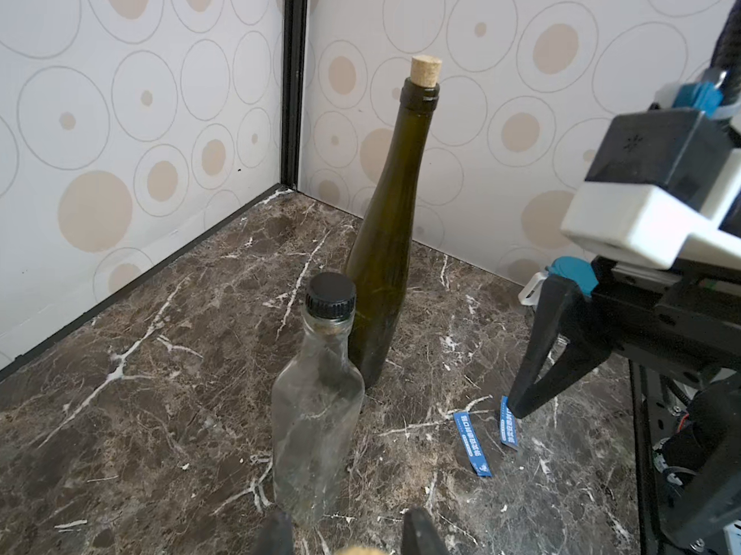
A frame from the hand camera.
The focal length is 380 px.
The black cap @ 333,294 has a width of 0.027 m.
The camera sees the green wine bottle @ 377,263 at a depth of 0.368 m.
